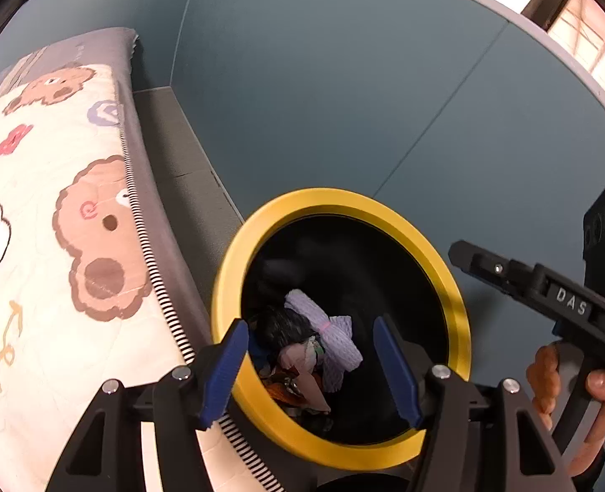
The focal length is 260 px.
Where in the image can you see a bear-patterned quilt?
[60, 224]

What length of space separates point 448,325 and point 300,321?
0.679 feet

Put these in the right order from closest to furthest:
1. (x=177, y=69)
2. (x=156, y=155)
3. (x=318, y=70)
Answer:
1. (x=318, y=70)
2. (x=156, y=155)
3. (x=177, y=69)

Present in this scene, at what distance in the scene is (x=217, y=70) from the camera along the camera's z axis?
2.447ft

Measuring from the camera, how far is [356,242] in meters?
0.308

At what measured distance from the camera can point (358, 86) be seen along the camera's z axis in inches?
15.15

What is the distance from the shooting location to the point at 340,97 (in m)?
0.421

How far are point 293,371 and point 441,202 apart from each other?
1.088ft

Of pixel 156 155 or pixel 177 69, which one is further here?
pixel 177 69

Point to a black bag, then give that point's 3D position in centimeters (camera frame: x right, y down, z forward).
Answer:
[281, 329], at (-3.0, 11.9, 35.4)

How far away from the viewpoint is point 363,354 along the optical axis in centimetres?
37.0

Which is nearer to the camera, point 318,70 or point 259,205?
point 318,70

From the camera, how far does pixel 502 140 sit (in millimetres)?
238

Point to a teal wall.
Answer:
(352, 78)

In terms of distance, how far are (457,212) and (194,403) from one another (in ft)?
1.263

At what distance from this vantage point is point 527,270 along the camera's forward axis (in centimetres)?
10.5

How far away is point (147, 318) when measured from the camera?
163 mm

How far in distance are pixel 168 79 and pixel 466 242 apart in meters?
1.748

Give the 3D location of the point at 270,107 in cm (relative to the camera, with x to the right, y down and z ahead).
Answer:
(-8.5, -35.5, 58.9)

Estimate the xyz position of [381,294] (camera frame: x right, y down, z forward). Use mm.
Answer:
(109, 66, 338)

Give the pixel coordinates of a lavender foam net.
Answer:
[331, 329]
